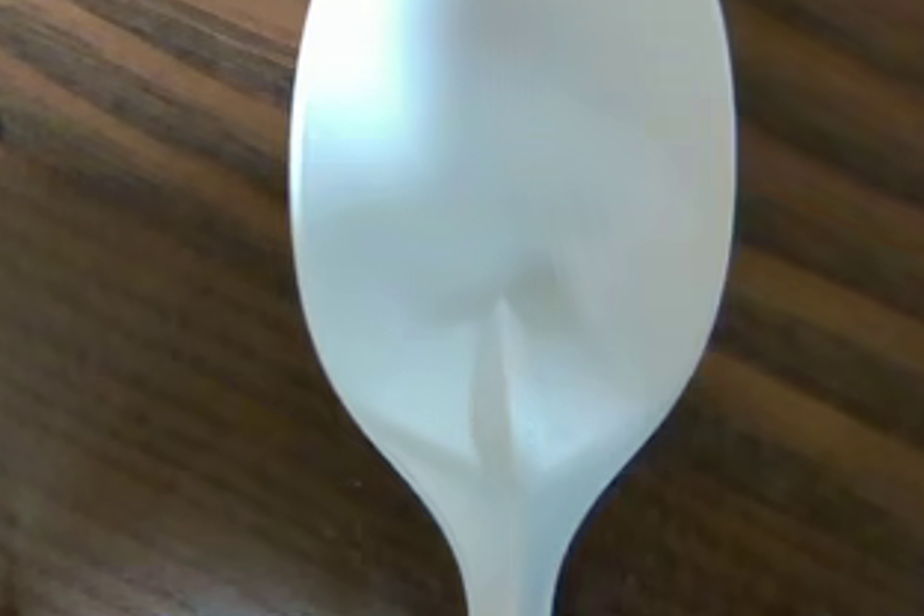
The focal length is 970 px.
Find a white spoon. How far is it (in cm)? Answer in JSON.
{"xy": [516, 116], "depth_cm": 8.4}
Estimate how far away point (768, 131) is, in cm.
9.1
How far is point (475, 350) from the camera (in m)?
0.087
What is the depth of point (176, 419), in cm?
9.7
